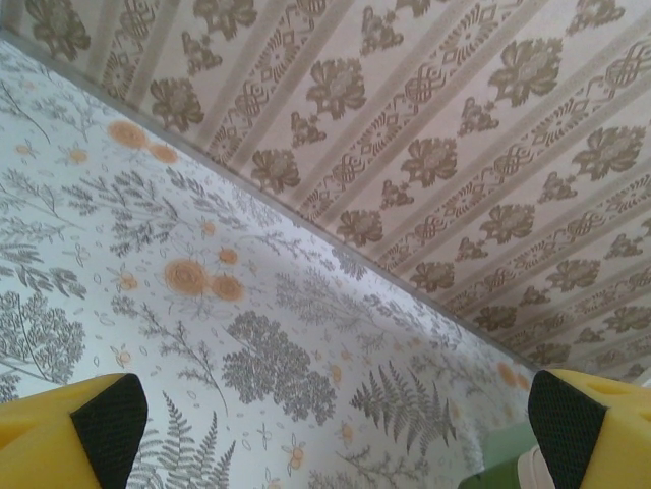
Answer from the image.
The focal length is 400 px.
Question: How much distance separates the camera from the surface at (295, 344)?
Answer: It's roughly 15.9 inches from the lens.

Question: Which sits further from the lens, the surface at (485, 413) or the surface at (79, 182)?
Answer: My answer is the surface at (485, 413).

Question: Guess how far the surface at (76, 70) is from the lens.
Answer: That's 18.1 inches.

